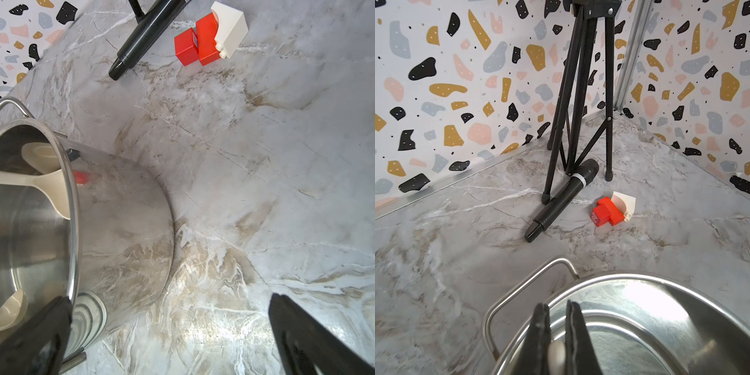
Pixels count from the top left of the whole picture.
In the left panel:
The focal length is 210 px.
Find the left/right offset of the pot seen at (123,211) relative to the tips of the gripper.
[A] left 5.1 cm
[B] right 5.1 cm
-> A
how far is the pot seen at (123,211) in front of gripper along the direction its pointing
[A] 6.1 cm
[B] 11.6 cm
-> B
